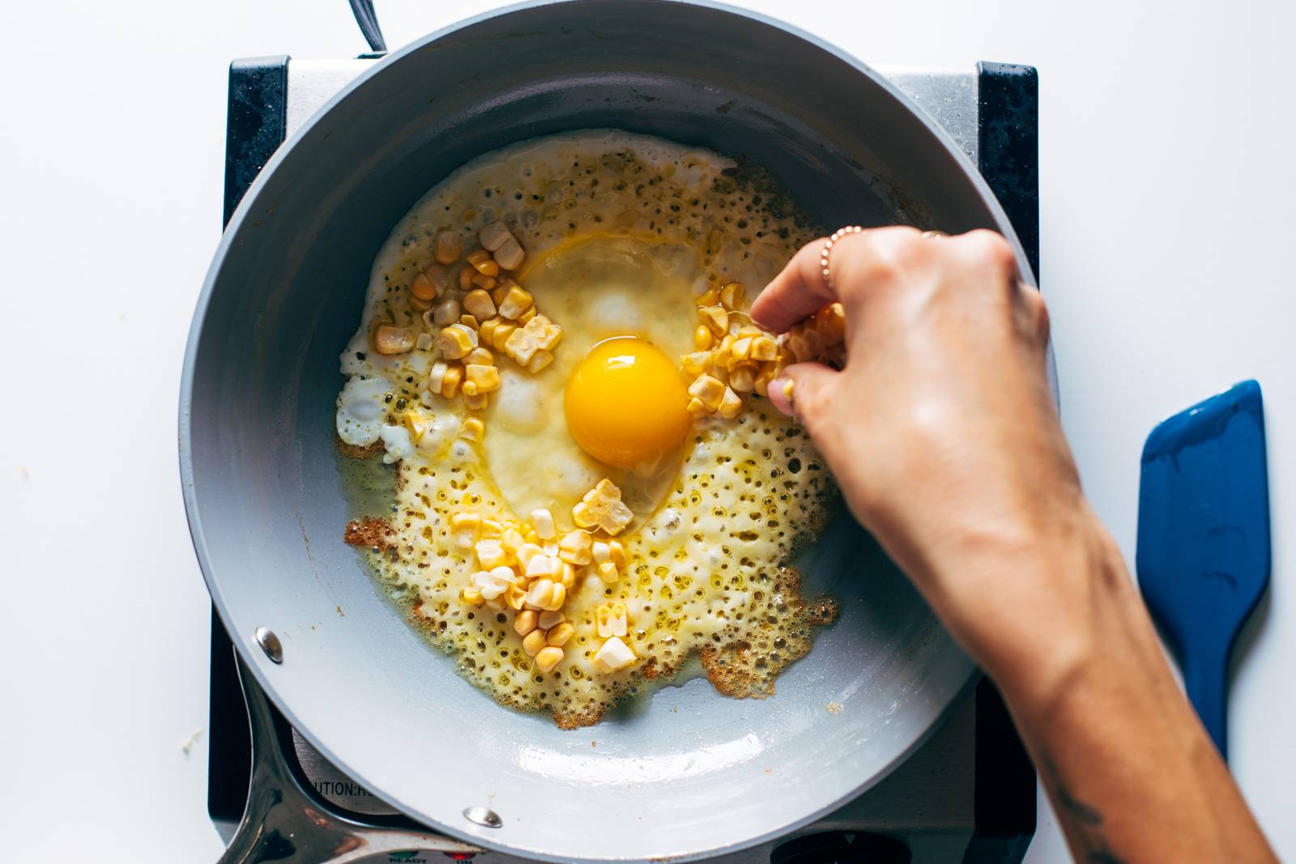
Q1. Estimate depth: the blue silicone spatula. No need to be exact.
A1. About 15 in.

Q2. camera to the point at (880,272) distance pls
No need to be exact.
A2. About 12 in.

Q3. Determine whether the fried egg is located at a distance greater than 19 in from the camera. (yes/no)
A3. No.

